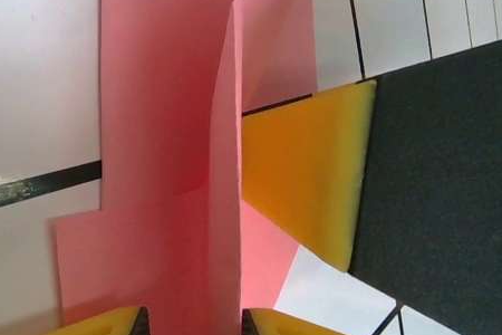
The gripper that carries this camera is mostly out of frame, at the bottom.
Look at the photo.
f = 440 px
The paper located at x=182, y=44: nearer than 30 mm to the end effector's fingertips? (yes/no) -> no
